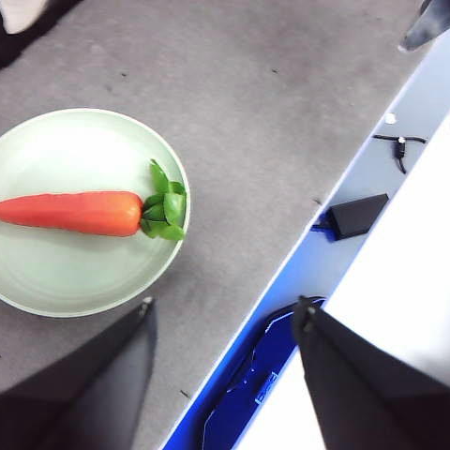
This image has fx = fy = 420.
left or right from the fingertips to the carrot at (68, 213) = left
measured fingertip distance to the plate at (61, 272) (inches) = 11.4
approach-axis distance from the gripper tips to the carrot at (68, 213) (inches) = 9.3
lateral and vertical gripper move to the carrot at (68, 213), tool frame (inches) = left by 5.4 / down by 1.9
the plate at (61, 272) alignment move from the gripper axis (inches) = left by 5.8 / down by 4.0
